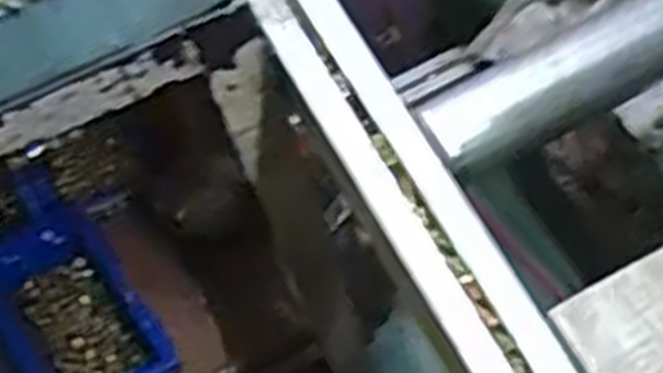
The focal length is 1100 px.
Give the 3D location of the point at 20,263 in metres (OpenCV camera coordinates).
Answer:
(-0.258, 0.066, 0.952)

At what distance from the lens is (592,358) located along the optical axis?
47.2 cm

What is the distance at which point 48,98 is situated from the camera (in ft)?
1.84

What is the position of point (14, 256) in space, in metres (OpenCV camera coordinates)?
(-0.261, 0.059, 0.947)

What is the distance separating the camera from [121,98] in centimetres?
58.5

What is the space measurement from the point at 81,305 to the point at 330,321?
21.1 centimetres

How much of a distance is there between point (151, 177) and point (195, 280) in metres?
0.12

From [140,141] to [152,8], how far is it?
384mm

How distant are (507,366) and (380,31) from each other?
0.94 metres

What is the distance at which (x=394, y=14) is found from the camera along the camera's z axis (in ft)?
4.51

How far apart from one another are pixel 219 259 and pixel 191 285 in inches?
1.44

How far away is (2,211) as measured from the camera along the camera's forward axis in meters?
0.99

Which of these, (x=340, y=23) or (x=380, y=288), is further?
(x=380, y=288)

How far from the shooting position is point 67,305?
93.7cm

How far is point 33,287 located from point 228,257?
171 mm

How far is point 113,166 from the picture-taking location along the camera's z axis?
976mm

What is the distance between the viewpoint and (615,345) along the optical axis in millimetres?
472

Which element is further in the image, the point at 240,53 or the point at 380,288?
the point at 380,288

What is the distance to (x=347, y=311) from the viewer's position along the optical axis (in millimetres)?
906

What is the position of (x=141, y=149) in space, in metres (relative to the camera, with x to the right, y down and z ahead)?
(-0.159, -0.030, 0.963)
